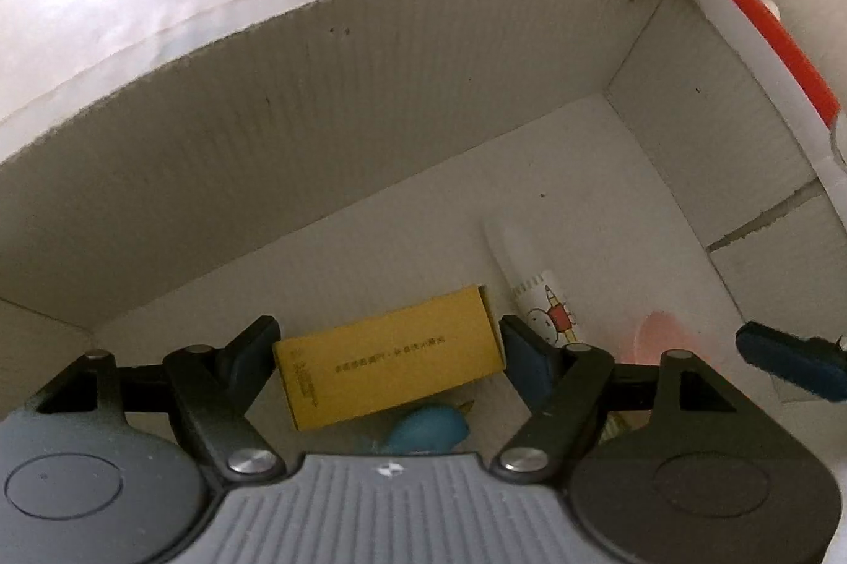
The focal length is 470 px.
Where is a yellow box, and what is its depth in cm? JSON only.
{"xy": [395, 358], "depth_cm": 13.6}
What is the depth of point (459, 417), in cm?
13.7
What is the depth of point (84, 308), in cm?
13.9
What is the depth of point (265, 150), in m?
0.127
